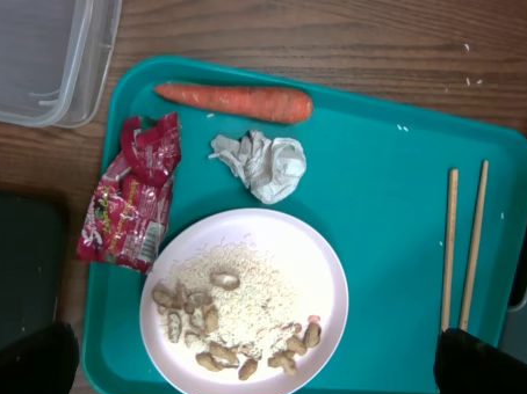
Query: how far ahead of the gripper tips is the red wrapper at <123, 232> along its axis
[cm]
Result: 19.2 cm
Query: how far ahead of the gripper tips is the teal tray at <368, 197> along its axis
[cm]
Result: 25.9 cm
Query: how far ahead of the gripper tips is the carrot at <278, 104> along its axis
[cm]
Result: 24.1 cm
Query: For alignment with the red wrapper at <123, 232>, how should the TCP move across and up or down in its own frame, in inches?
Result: left 4.2 in and down 3.0 in
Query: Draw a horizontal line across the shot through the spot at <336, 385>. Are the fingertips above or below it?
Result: above
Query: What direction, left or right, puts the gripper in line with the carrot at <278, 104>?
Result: right
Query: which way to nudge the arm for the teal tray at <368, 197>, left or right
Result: right
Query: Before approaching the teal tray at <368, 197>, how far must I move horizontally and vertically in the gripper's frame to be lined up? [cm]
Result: right 10.6 cm and down 7.7 cm
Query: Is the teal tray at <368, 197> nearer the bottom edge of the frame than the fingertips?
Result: no
